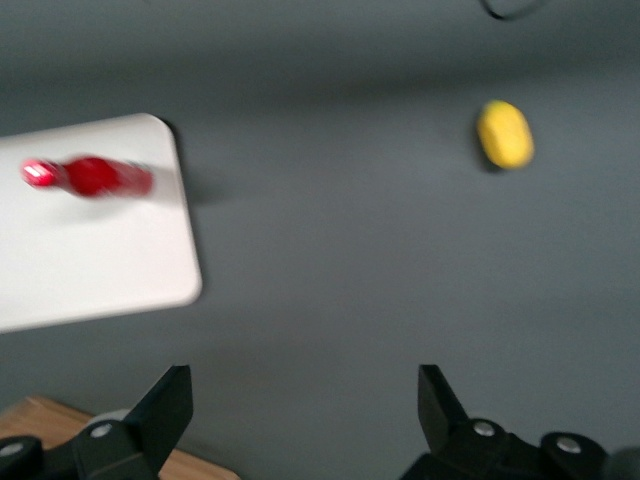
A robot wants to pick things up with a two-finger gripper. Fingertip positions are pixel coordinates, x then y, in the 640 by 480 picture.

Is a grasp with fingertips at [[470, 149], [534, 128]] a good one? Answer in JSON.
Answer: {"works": true}

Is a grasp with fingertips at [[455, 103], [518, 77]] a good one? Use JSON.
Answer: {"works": false, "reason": "misses"}

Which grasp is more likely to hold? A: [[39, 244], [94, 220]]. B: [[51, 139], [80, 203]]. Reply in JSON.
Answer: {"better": "B", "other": "misses"}

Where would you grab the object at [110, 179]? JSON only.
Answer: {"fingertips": [[55, 138], [78, 205]]}

